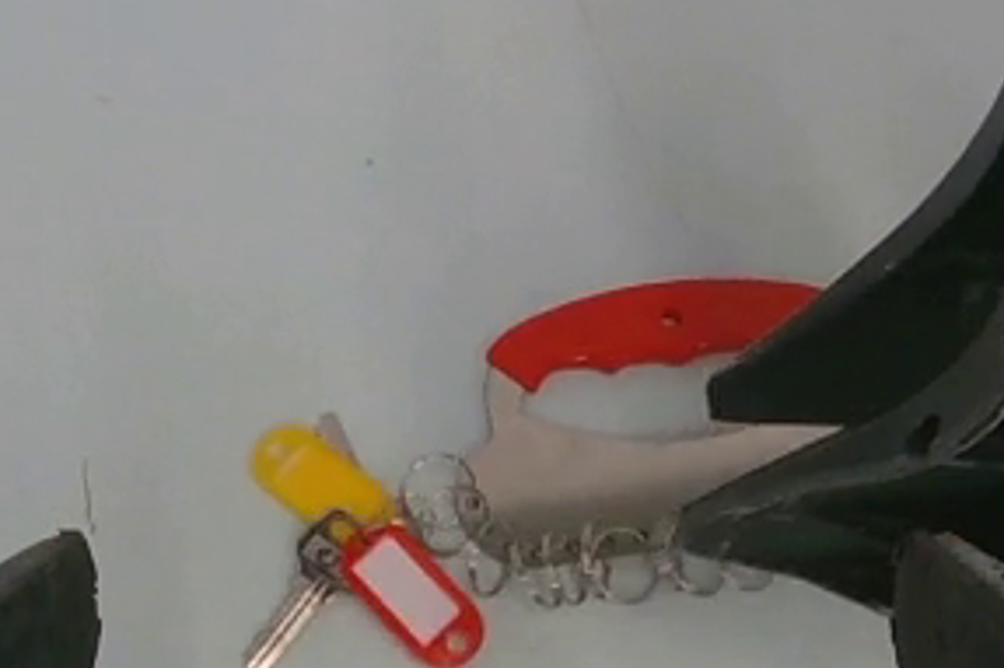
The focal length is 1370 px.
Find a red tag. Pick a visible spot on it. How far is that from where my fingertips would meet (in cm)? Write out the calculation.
Where the fingertips would meet: at (487, 568), depth ≈ 14.9 cm
Red tag: at (397, 578), depth ≈ 38.7 cm
Forward = object depth - fingertip depth = 38.7 - 14.9 = 23.8 cm
Right of the fingertips ≈ -2.9 cm
Down from the fingertips ≈ 3.1 cm
Straight-line distance = √(forward² + right² + down²) = √(23.8² + (-2.9)² + 3.1²) = 24.2 cm
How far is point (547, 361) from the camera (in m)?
0.422
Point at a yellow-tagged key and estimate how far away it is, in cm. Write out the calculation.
Pixel: (295, 463)
Edge pixels: (260, 438), (373, 526)
Apparent size = √((373 - 260)² + (526 - 438)²) = 143 px
Actual size ≈ 4.4 cm
Distance = focal length × actual size / apparent size = 1370 × 4.4 / 143 = 42.2 cm
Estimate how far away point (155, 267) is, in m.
0.431
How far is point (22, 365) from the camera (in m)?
0.412
